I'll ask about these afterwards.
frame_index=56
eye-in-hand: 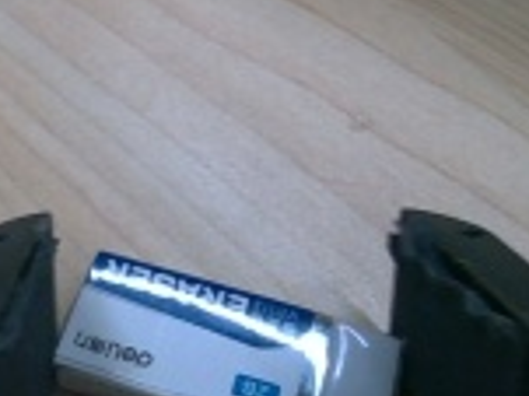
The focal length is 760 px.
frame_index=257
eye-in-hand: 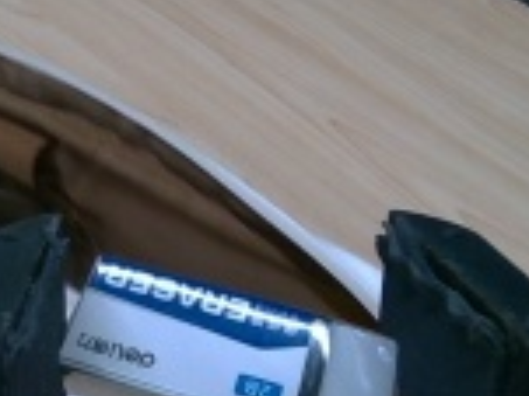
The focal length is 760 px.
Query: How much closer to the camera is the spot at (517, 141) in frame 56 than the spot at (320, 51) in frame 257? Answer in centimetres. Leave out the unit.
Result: 28.3
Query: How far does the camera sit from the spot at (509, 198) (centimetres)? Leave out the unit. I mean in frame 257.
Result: 35.6
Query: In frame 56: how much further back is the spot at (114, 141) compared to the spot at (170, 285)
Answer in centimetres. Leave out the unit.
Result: 3.8
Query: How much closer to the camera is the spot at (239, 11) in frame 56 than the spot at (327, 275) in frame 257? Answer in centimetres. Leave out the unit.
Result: 2.9
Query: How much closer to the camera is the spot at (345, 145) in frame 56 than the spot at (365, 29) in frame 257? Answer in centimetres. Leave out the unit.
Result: 30.9
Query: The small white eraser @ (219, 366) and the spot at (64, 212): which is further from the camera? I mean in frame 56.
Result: spot at (64, 212)
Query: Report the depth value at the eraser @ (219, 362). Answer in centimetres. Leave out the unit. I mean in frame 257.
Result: 8.8
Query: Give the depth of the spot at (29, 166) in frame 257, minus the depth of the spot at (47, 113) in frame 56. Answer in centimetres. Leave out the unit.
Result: 7.8
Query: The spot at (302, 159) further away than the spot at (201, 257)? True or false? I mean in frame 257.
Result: True
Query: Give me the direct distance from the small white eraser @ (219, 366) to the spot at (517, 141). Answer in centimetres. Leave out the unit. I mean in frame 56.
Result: 7.5
